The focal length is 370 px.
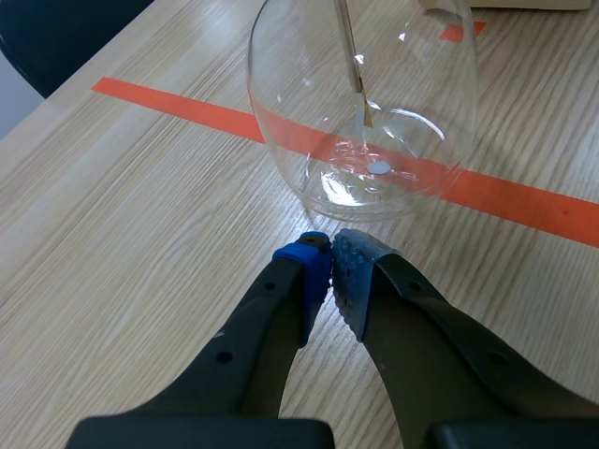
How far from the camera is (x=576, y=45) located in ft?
0.640

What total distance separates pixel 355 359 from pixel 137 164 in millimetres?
216

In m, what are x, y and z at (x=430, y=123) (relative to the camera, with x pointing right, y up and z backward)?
(0.068, 0.057, -0.193)

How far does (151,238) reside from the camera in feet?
0.741

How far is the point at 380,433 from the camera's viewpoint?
132 millimetres

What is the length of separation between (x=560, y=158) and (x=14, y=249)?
348 mm

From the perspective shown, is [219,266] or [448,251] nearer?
[448,251]

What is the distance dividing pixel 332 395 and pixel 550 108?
17.1 centimetres

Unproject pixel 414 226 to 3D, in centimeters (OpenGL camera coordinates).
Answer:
(5.2, 0.2, -17.1)

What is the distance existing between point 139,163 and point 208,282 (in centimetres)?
13.2

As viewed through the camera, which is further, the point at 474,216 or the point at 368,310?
the point at 474,216

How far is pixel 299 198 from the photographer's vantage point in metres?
0.203

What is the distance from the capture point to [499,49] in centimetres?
21.2

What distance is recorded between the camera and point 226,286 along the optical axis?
0.189 meters

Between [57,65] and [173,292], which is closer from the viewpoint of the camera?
[173,292]

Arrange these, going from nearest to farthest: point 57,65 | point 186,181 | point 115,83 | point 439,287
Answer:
1. point 439,287
2. point 186,181
3. point 115,83
4. point 57,65

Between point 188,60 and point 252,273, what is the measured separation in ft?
0.793

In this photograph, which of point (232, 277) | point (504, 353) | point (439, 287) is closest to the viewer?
point (504, 353)

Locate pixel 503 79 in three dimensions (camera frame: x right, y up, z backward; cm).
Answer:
(11.0, 8.4, -19.9)

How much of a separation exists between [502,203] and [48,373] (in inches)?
9.70

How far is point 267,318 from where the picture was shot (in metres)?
0.079

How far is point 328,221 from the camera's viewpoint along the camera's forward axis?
18.9 cm

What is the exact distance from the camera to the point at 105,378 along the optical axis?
0.604ft
